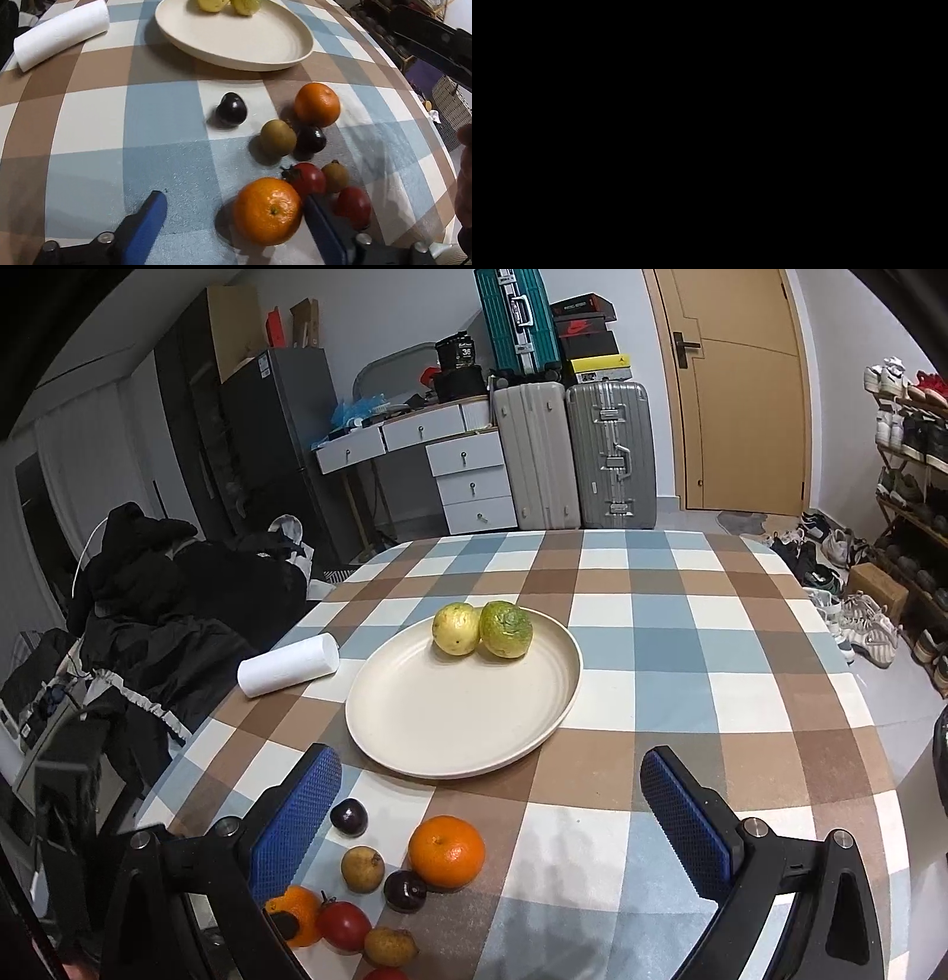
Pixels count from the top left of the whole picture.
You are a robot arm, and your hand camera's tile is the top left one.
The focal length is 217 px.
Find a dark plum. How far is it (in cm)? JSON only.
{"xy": [231, 115], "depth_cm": 17.1}
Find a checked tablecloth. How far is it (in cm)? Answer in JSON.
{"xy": [65, 133], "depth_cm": 14.3}
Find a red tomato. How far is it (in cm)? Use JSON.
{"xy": [309, 179], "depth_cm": 13.9}
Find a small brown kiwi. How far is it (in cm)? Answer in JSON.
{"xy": [336, 176], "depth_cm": 15.7}
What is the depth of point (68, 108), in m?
0.16
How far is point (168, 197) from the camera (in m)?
0.14
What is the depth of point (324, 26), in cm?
36.9
